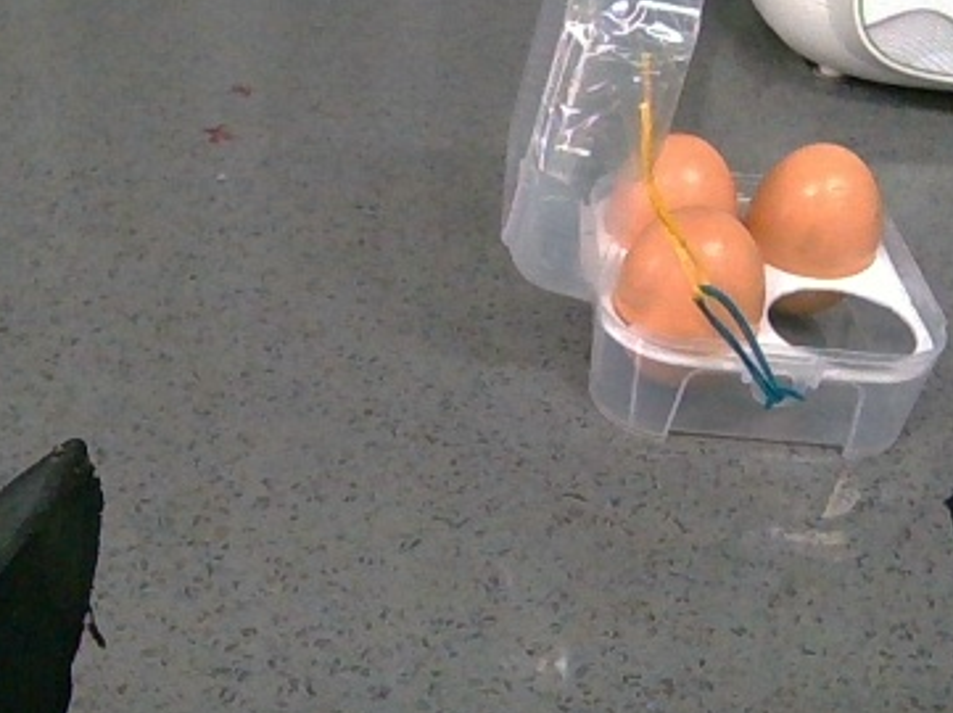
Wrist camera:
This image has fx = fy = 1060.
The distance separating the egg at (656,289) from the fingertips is 0.201 m.
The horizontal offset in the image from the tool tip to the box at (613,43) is 0.035 m to the right.
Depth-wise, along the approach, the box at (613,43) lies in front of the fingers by 0.171 m.
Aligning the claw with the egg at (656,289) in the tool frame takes 0.054 m to the right and 0.086 m down.
